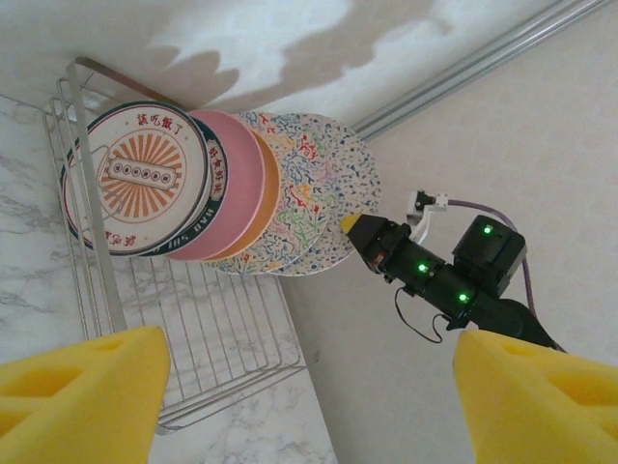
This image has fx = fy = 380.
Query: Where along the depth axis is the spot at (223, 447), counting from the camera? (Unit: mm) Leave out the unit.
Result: 485
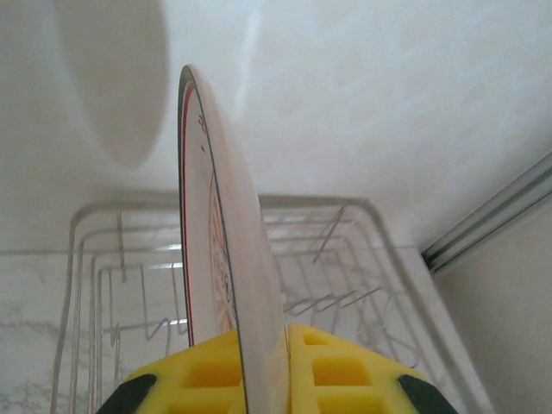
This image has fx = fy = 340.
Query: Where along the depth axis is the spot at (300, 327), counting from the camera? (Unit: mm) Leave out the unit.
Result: 87
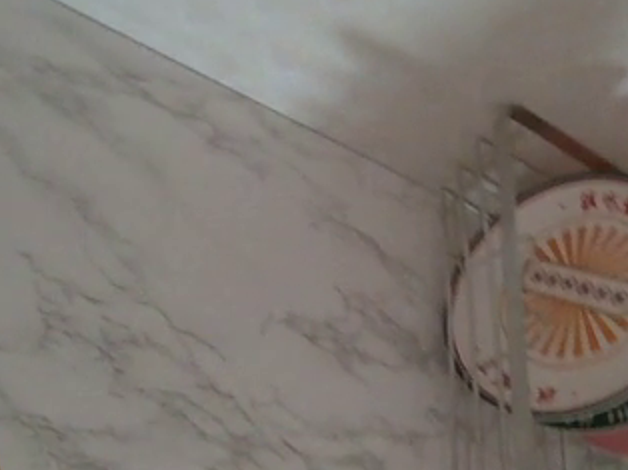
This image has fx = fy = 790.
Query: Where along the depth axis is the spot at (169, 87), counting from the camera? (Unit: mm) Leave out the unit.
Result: 535
